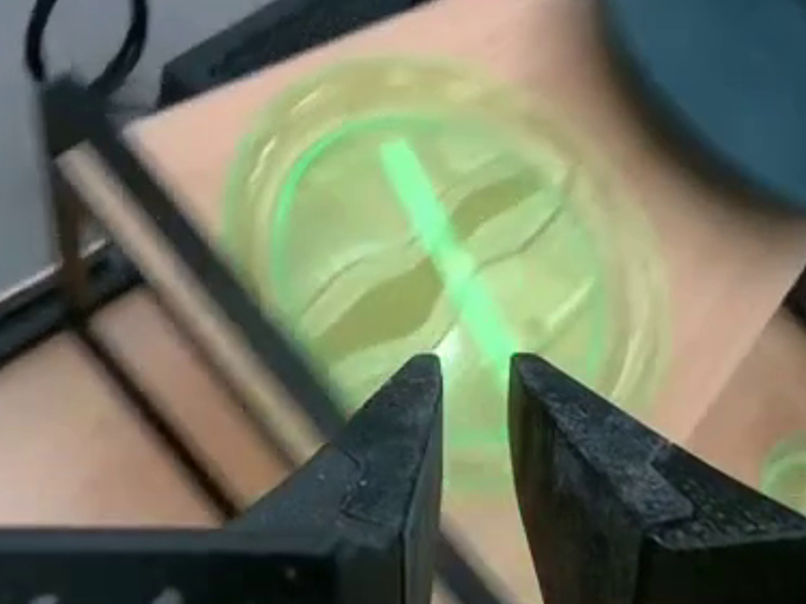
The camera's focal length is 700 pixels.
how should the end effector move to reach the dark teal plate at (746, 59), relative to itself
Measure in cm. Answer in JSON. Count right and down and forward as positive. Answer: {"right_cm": 14.3, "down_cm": -3.7, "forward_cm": 24.5}
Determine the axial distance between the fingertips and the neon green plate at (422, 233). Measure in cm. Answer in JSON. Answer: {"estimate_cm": 12.4}
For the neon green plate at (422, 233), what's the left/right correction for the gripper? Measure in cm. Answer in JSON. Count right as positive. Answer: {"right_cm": -1.0}
